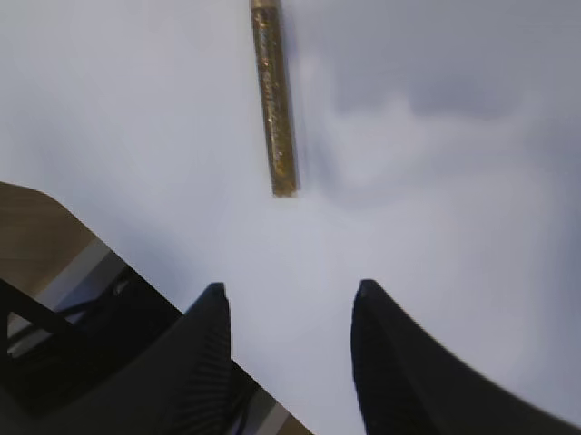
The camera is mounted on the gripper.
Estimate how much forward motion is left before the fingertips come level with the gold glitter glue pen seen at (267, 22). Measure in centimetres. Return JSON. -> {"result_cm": 14.3}
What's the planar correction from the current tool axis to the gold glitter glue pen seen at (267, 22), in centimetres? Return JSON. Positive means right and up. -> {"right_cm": -0.7, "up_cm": 6.2}
